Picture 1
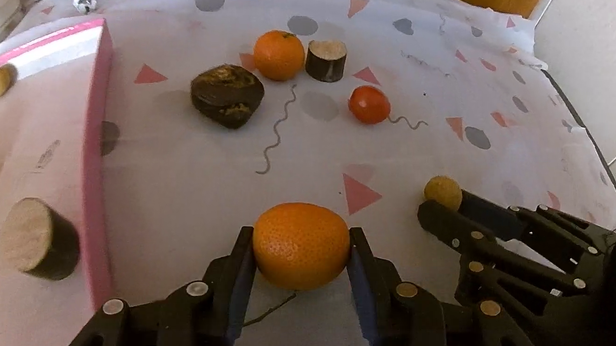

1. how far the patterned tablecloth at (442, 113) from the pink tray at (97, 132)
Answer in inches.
10.6 inches.
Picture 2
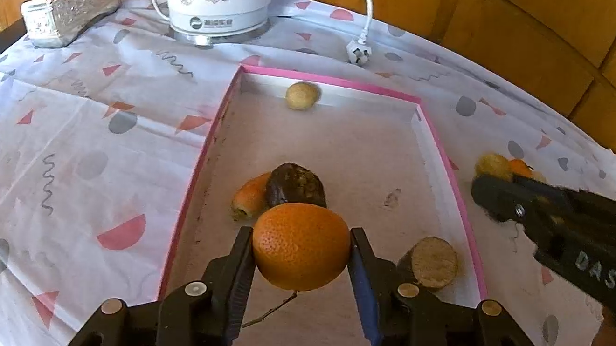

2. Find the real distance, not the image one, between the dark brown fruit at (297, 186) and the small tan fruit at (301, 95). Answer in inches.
4.5 inches.
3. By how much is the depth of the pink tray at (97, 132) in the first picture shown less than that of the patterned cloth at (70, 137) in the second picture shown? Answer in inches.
2.7 inches.
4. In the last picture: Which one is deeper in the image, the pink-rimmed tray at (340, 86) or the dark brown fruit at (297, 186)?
The pink-rimmed tray.
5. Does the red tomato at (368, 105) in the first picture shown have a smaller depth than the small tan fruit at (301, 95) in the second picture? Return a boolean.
True
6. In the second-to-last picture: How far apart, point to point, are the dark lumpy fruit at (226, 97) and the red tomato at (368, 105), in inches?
3.8 inches.
